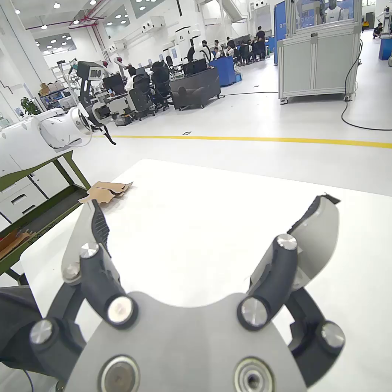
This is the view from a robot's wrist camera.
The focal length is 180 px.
Say the depth of the spot at pixel (208, 24). Give it in feet. Leave out the unit.
Answer: 18.0
what is the distance from camera to the green metal rack @ (76, 171) minus the distance to the spot at pixel (217, 232)
Give it in feet. Leave out the unit.
Answer: 1.6
Between the carton @ (106, 192) and the spot at pixel (97, 143), which is further from where the shot was taken?
Answer: spot at pixel (97, 143)
